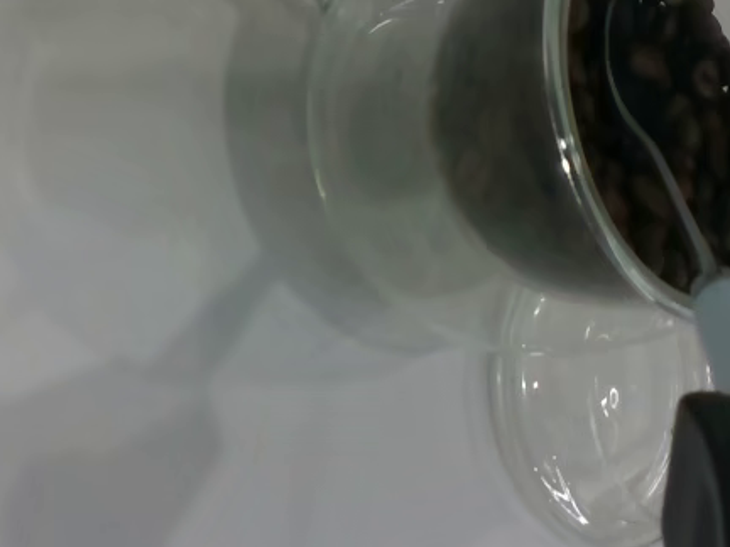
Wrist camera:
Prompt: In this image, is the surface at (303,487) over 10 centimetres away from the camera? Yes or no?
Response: Yes.

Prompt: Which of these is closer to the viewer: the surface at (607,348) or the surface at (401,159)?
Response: Looks like the surface at (401,159).

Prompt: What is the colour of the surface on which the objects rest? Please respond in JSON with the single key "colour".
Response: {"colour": "white"}

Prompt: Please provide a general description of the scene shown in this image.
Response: A clear glass container holding dark brown beans rests on a pale surface, with a spoon-like utensil placed in the beans. A round, transparent object lies beside the container, and soft shadows fall across the surface. Part of a dark object is visible at the lower right edge.

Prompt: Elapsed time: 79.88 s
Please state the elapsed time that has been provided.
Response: The elapsed time is 79.88 s.

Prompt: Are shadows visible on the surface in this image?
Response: Yes, shadows are visible on the surface.

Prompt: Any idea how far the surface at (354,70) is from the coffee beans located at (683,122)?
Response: Best guess: 7.8 centimetres.

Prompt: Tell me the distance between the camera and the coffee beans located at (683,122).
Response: The coffee beans located at (683,122) sit about 19.7 centimetres away.

